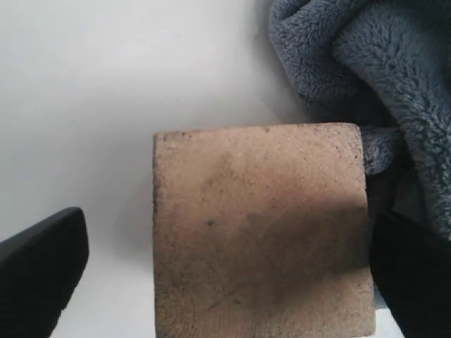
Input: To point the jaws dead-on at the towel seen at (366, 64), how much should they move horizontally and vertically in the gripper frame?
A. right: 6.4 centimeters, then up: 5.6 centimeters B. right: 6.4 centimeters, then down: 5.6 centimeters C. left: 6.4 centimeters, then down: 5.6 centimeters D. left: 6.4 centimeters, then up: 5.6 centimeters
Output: A
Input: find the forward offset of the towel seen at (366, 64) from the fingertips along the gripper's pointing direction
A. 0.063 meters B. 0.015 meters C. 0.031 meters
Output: A
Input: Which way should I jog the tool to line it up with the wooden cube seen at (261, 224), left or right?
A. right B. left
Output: A
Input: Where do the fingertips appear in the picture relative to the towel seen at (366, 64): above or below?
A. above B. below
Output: B
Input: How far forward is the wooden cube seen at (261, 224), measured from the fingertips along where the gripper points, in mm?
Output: 6 millimeters
